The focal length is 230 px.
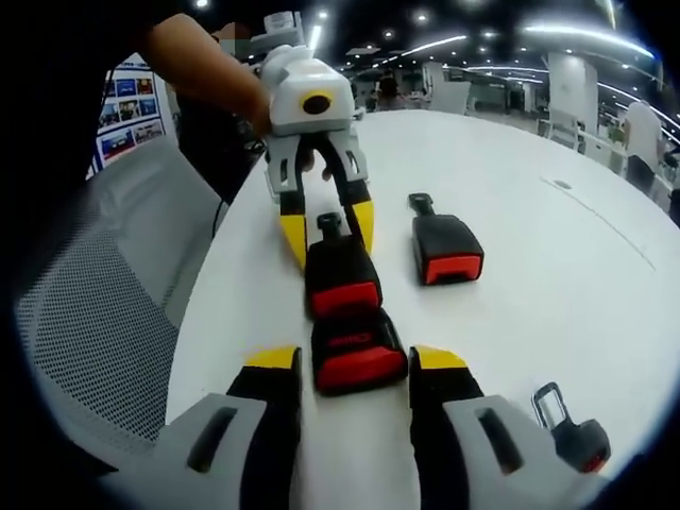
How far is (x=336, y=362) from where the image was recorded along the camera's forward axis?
0.342 feet

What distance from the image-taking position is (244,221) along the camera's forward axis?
0.34 meters

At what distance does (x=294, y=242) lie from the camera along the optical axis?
19.0 cm

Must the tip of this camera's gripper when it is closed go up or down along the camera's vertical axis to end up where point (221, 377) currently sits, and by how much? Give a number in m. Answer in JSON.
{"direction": "down", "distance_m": 0.032}

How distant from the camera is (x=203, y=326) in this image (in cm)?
17.4

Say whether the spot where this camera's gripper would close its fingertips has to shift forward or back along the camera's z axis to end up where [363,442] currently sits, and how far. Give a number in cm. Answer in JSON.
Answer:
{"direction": "back", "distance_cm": 3.5}

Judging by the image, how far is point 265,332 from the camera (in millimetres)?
163

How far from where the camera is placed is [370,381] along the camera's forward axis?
0.344 feet

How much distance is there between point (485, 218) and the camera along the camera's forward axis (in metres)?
0.23

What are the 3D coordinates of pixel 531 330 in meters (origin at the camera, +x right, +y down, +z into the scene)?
(0.135, 0.056, 0.115)

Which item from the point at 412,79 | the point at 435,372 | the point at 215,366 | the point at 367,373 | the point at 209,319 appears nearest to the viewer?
the point at 435,372

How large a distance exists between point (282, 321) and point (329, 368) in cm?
7.9

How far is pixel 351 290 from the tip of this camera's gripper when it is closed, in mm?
42

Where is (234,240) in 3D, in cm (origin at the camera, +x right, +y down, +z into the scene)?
(-15.9, -1.8, 29.2)

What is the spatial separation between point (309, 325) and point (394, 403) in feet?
0.28

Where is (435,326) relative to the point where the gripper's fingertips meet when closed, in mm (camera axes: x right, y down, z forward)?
(57, -11, 17)

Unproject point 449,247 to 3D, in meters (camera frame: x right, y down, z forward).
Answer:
(0.080, -0.005, 0.162)

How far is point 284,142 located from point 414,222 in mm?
144

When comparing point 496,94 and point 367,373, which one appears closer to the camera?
point 367,373

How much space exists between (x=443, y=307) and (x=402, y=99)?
5799mm

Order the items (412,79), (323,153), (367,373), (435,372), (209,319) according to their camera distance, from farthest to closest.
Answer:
1. (412,79)
2. (323,153)
3. (209,319)
4. (367,373)
5. (435,372)

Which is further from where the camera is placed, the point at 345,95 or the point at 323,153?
the point at 323,153

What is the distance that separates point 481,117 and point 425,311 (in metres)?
5.48

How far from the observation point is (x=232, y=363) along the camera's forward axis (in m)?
0.14

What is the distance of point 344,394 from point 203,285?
0.667 feet

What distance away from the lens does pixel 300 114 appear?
0.15 m
